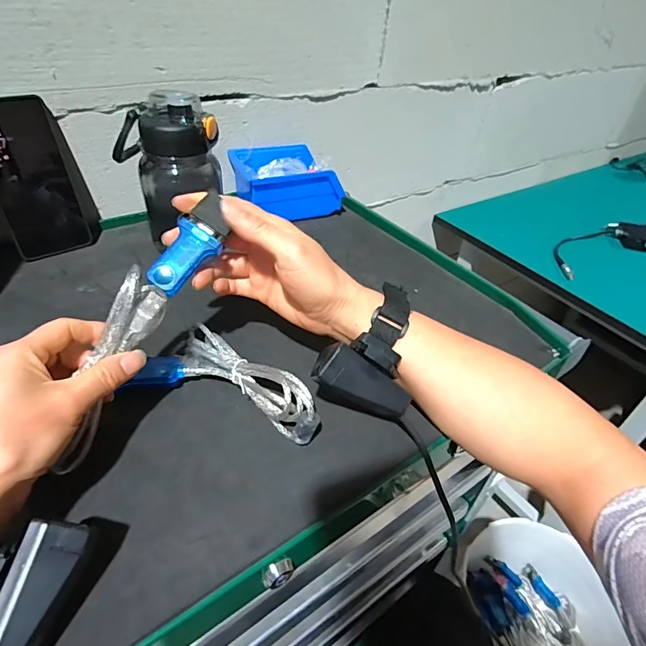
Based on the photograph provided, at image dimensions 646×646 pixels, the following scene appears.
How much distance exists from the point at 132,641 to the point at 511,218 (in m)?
1.289

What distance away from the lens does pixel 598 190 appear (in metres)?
1.290

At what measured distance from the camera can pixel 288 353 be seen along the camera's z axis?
400 mm

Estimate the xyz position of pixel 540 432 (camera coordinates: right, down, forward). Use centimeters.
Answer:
(15.2, 7.6, 30.0)

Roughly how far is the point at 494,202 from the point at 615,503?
3.359ft

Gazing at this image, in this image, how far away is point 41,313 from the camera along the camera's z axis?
428mm

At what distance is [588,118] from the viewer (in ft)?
3.688

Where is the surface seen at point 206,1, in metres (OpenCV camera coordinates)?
(-0.133, -0.367, 0.490)

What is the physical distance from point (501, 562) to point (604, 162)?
1.182m

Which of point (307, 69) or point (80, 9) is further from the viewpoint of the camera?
point (307, 69)

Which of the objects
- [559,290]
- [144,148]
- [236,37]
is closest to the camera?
[144,148]

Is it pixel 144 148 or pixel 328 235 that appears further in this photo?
pixel 328 235

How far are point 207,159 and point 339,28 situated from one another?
30.4 cm

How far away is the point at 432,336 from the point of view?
0.325 meters

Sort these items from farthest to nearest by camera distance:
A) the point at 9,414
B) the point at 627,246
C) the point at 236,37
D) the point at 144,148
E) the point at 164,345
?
the point at 627,246
the point at 236,37
the point at 144,148
the point at 164,345
the point at 9,414

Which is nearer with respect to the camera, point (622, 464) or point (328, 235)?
point (622, 464)

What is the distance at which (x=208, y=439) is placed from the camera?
0.322 meters

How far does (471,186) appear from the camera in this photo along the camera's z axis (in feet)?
3.214

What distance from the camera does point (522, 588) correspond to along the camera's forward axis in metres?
0.921

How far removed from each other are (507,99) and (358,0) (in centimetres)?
44.0

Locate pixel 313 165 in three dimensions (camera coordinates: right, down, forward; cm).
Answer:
(-1.5, -23.7, 64.9)

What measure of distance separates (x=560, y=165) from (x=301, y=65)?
0.901m

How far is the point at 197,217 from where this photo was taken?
321 mm
